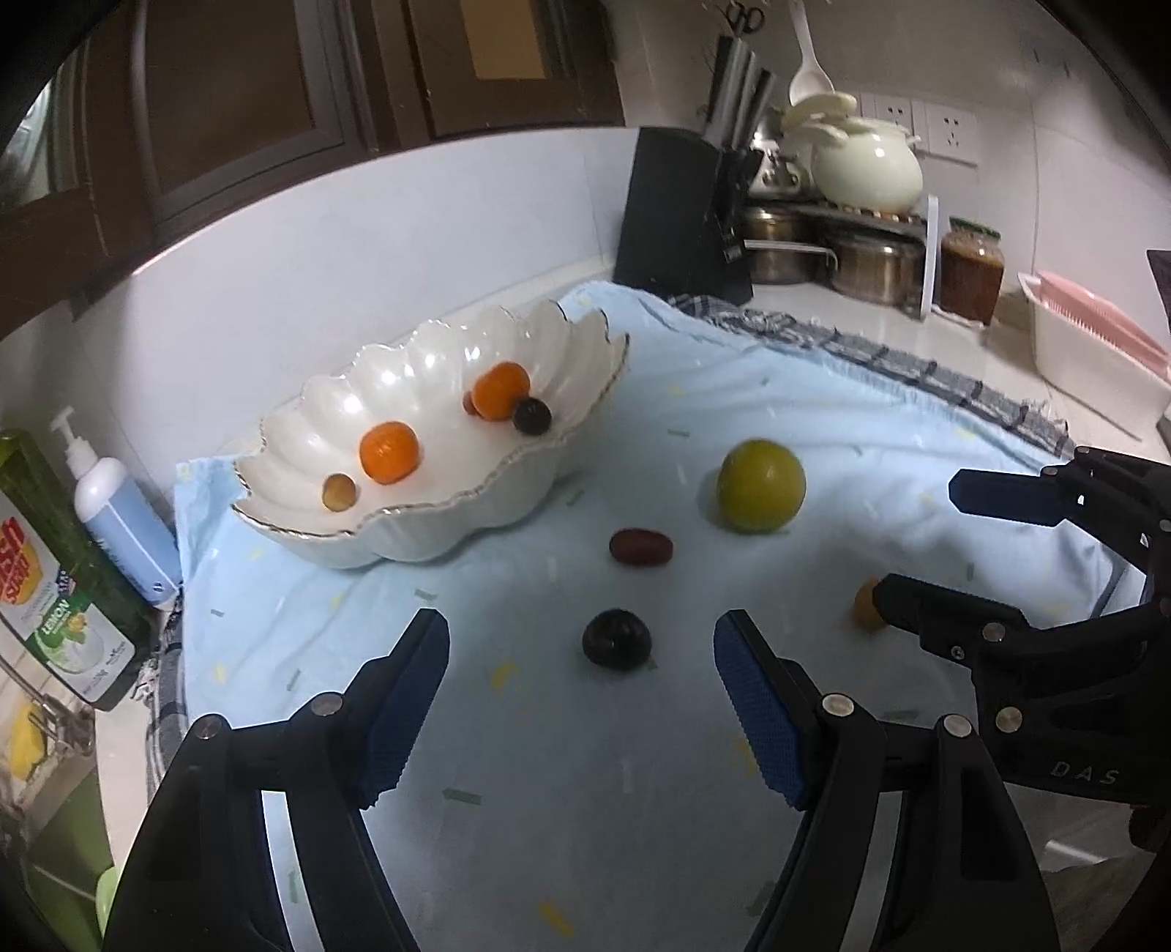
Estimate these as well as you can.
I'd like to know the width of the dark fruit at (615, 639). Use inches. 1.1
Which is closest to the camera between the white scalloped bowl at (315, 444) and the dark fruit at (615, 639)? dark fruit
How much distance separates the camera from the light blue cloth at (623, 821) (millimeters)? 132
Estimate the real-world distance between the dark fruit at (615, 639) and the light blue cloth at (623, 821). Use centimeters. 7.3
